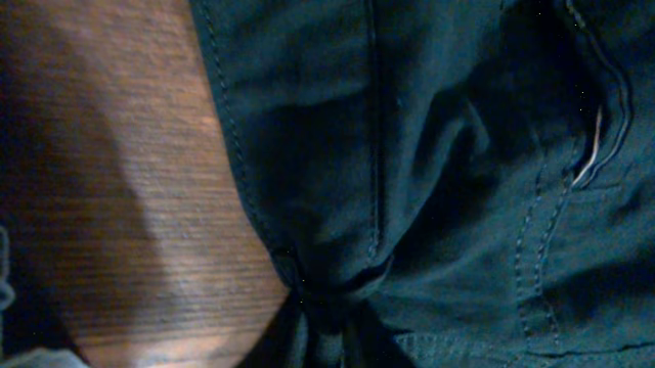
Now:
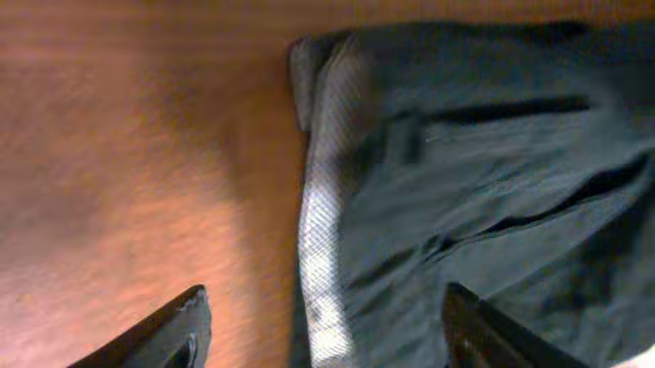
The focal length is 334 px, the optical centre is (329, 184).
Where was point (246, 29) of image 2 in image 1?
out of view
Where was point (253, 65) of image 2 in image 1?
out of view
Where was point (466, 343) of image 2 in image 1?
on the gripper
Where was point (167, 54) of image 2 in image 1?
out of view
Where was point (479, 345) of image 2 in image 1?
on the gripper
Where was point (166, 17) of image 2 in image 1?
out of view
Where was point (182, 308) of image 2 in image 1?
on the gripper
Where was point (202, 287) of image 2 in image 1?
on the gripper
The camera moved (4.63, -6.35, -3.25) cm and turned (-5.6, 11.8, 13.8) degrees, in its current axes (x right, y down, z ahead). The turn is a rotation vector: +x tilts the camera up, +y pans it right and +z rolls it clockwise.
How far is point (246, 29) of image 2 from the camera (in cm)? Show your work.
In image 1: out of view, so can't triangulate
Depth ≈ 11.4 cm
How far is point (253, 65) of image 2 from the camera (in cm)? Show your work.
In image 1: out of view, so can't triangulate
Depth ≈ 11.8 cm
